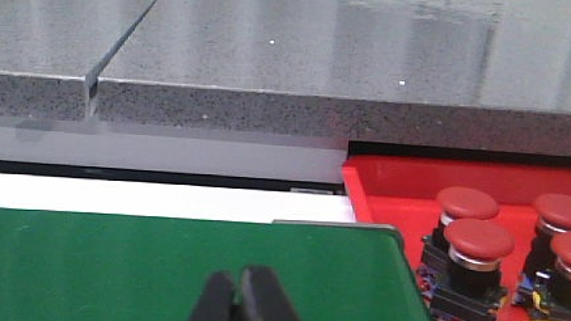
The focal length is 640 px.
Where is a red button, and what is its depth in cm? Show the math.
Position in the image: (482, 240)
Edge pixels: (448, 239), (514, 239)
Size in the image = 514 − 448 = 66 px
Real size ≈ 3.7 cm
Distance = focal length × real size / size in the image = 640 × 3.7 / 66 = 35.9 cm
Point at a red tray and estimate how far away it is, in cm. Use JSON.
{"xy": [392, 190], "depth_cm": 57.0}
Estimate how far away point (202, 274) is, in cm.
33.3
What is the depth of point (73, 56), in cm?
57.6
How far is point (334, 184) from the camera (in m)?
0.582
